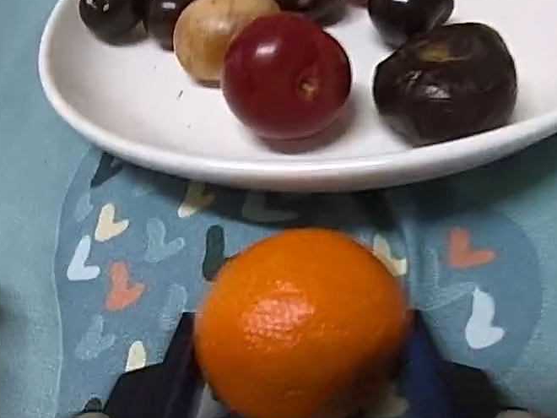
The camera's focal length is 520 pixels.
If this photo were rotated a quarter turn clockwise, would the red fruit seen at (285,71) end up below or above the wrinkled dark fruit seen at (449,83)? above
Which half of the frame is the better place to drop a tool that must not touch the wrinkled dark fruit seen at (449,83), right or left? left
